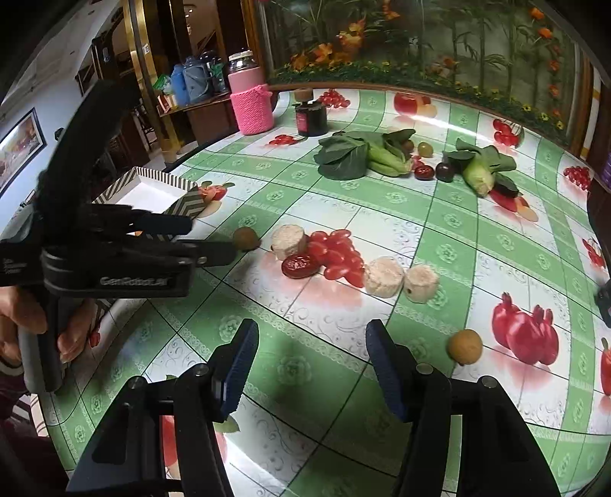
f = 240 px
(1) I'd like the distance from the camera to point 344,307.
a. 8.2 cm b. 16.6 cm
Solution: b. 16.6 cm
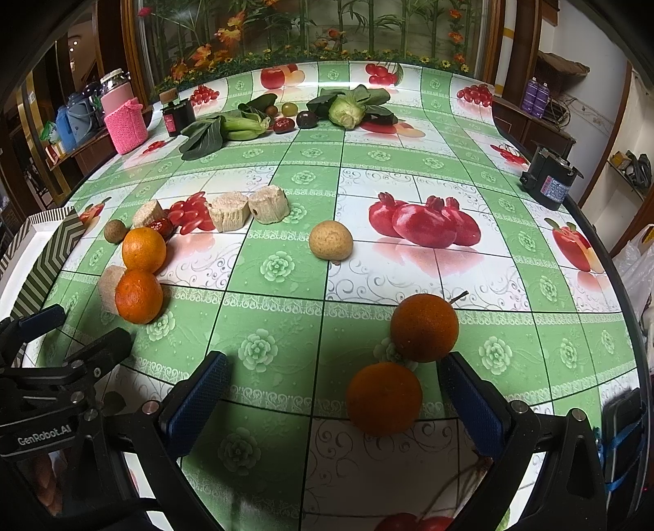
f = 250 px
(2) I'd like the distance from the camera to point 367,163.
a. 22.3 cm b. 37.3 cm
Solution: a. 22.3 cm
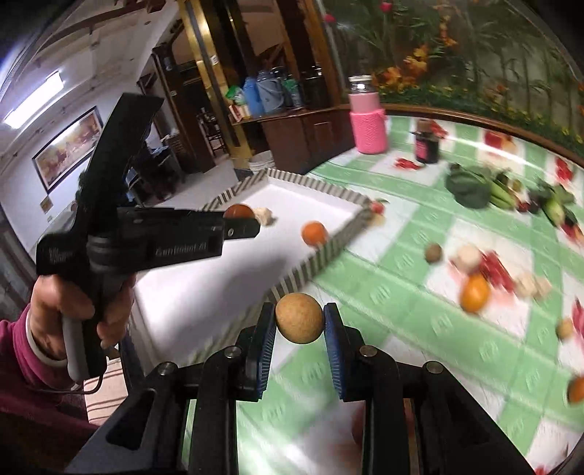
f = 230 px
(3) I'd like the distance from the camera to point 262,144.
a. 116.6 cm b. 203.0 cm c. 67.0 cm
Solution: b. 203.0 cm
